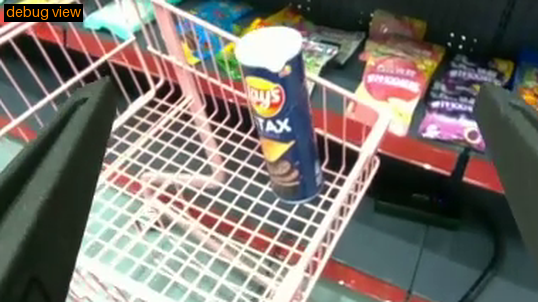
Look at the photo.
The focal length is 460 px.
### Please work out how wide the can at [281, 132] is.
5.8cm

